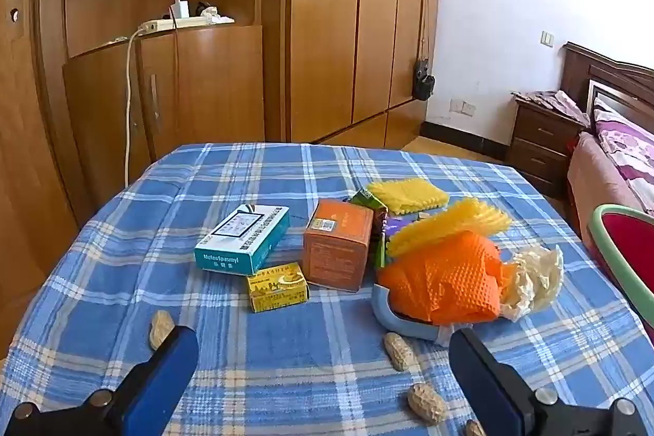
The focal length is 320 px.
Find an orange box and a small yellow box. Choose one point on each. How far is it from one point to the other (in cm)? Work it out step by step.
Orange box: pixel (336, 237), depth ≈ 21.4 cm
Small yellow box: pixel (278, 286), depth ≈ 21.9 cm
Offset across the image ≈ 5.2 cm
Depth offset = 21.9 − 21.4 = 0.5 cm
Distance = √(offset across the image² + depth offset²) = √(5.2² + 0.5²) = 5.2 cm
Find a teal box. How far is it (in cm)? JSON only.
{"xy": [243, 239], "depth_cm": 23.6}
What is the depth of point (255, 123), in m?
0.892
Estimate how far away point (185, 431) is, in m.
0.145
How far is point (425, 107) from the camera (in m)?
2.103
